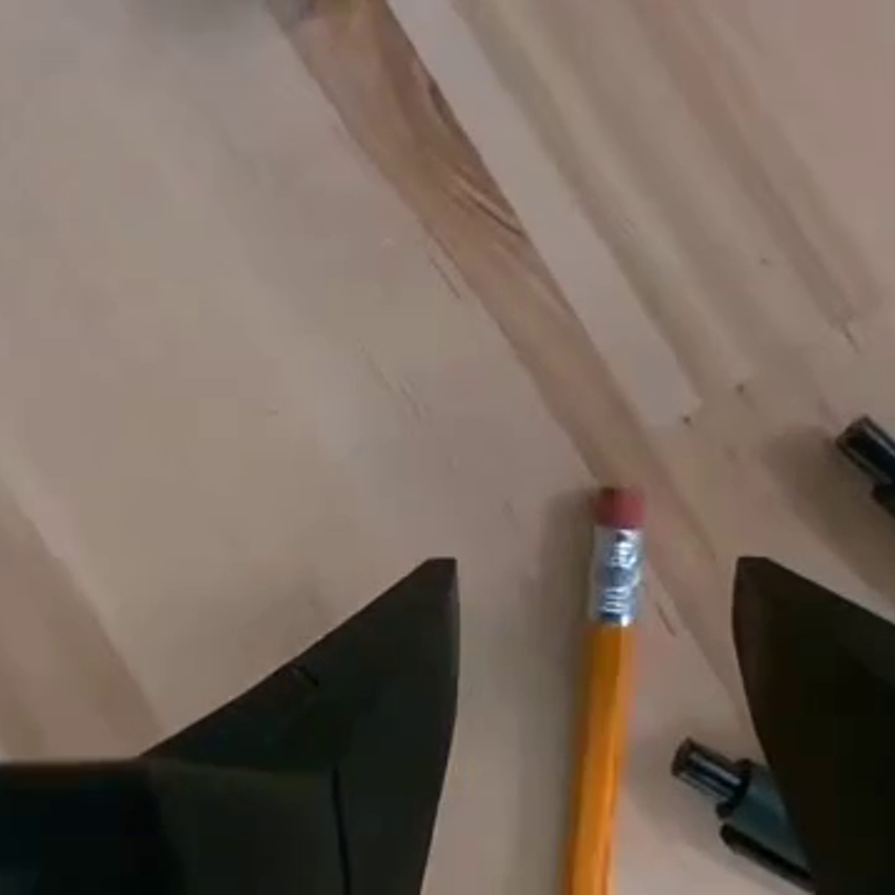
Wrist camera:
you're the gripper. is the orange pencil at (597,722) less than 0.045 m from your fingertips? Yep
